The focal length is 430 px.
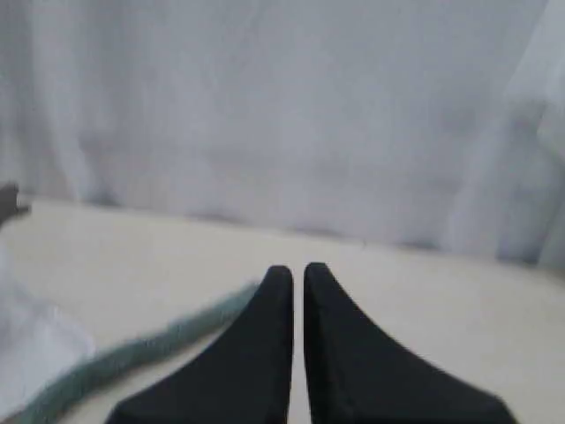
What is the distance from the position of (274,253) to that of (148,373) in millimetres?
306

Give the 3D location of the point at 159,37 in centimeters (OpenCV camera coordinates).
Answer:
(-17.7, -22.8, 63.7)

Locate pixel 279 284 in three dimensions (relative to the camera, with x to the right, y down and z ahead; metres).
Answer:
(0.000, 0.021, 0.102)

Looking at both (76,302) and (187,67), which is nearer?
(76,302)

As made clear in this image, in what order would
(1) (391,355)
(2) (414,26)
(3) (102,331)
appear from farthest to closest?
(2) (414,26)
(3) (102,331)
(1) (391,355)

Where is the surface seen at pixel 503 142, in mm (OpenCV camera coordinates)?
(326, -76, 644)

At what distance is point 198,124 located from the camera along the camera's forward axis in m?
0.683

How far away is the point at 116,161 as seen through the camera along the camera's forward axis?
72.5cm

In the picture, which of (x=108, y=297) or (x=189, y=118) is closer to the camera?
(x=108, y=297)

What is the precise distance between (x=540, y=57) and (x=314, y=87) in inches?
11.76

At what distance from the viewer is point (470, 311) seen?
609mm

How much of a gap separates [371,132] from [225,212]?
275 mm

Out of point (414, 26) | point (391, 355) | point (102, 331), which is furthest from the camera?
point (414, 26)

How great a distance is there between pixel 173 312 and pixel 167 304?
0.018 meters

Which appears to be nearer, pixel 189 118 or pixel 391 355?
pixel 391 355

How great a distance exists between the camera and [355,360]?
69 millimetres

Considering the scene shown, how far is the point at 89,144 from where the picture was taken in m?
0.718

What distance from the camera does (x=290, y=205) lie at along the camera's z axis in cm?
72.3

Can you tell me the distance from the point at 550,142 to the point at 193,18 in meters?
0.538

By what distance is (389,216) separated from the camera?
715mm

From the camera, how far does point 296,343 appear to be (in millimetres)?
503

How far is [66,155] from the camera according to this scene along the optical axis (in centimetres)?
73.1

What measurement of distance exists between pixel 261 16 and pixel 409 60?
215mm
